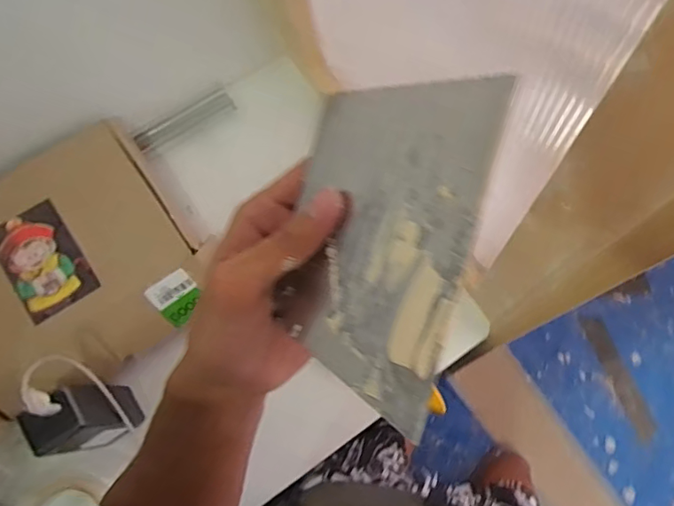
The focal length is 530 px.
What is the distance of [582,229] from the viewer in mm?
295

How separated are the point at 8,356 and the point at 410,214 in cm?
57.5

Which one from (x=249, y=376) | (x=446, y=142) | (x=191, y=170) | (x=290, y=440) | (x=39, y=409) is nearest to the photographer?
(x=446, y=142)

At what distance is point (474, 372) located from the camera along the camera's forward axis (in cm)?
147.7

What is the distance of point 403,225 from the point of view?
0.709ft

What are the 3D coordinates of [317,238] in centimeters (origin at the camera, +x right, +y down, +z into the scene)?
(-0.8, -0.7, 23.9)

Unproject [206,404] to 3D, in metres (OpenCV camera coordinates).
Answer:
(-0.067, 0.080, 0.299)

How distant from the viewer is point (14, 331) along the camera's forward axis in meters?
0.65

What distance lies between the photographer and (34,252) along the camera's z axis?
2.207ft

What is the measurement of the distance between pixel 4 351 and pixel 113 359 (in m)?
0.10

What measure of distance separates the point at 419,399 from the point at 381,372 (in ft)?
0.07

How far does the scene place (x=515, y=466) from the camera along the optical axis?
2.953 ft

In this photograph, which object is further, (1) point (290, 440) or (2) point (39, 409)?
(1) point (290, 440)

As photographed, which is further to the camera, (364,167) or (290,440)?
(290,440)

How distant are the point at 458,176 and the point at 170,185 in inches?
25.96

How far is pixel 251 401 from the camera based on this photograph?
0.31 m

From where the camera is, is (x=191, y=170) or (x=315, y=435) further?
(x=191, y=170)

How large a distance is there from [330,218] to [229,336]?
71mm

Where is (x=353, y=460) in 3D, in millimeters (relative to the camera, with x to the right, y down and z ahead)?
(25, 267, 701)

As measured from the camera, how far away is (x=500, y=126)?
0.19 metres

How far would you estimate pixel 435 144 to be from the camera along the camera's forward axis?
208mm

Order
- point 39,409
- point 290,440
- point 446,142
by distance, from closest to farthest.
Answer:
point 446,142 → point 39,409 → point 290,440

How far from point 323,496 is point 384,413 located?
1.511ft
